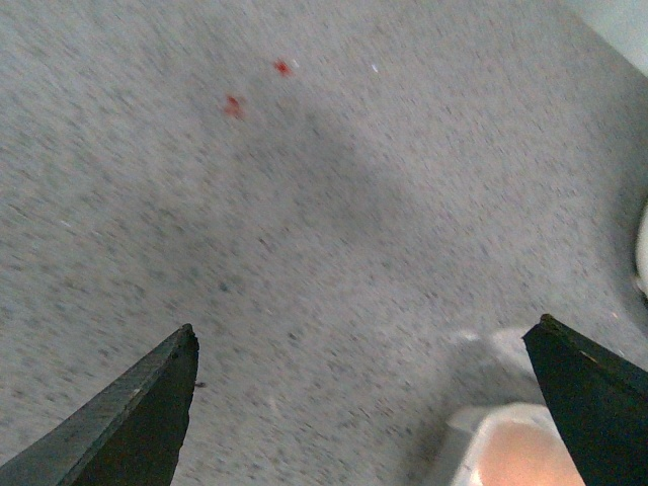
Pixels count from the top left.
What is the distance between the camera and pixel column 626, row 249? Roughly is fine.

Maybe 12 inches.

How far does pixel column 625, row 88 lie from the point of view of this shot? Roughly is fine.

It's about 15 inches away.

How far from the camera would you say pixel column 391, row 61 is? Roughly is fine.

That's 12 inches.

